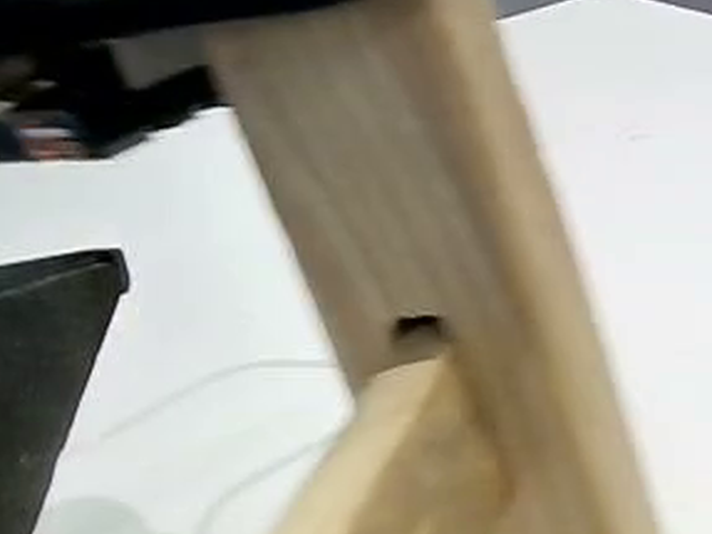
the spot at 279,443 or the spot at 38,147 nearer camera = The spot at 38,147
the leg seen at 422,160 distance to camera = 9 cm
the spot at 693,413 camera distance = 26 cm
depth to the spot at 437,470 = 10 cm
closer to viewer the spot at 395,122 vs the spot at 142,525 = The spot at 395,122
real distance the leg seen at 422,160 to the spot at 38,147 = 8 cm
the spot at 487,175 camera depth = 9 cm
